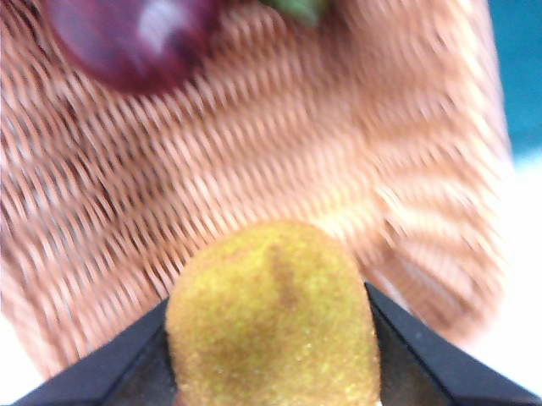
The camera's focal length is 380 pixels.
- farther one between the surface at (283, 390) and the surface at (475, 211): the surface at (475, 211)
